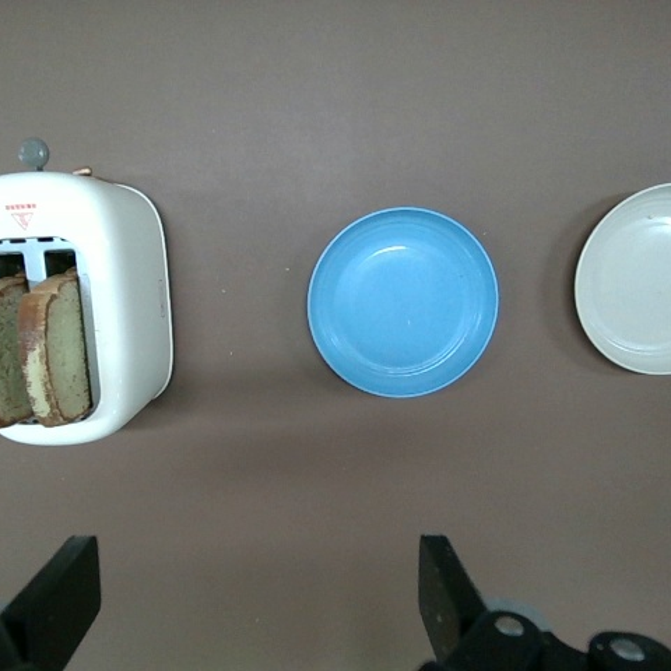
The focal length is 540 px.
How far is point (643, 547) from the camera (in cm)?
63.0
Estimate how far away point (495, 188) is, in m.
0.561
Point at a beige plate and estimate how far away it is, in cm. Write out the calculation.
Pixel: (661, 280)
Endpoints: (655, 186), (655, 375)
Size in pixels = 375 - 186 = 189 px
Physical size ≈ 19.7 cm
Depth = focal length × physical size / size in pixels = 540 × 19.7 / 189 = 56.3 cm
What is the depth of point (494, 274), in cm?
54.5
